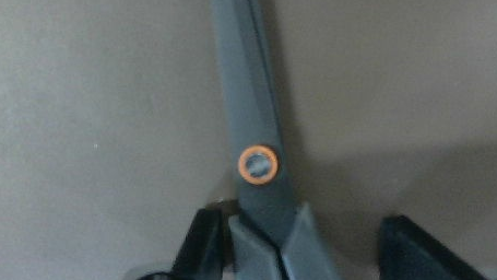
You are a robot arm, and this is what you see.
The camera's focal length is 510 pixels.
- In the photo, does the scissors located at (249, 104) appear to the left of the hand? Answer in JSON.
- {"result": true}
